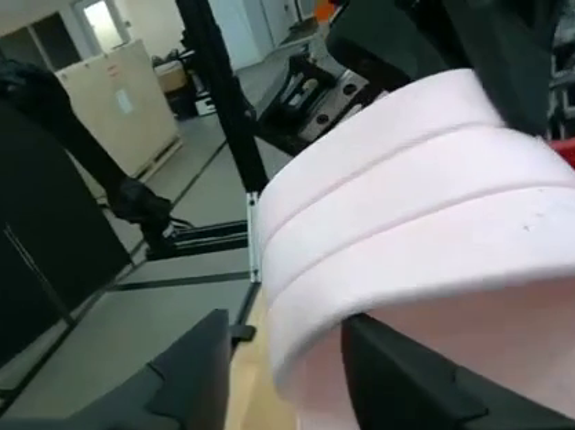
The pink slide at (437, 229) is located 0.042 m from the end effector's fingertips.
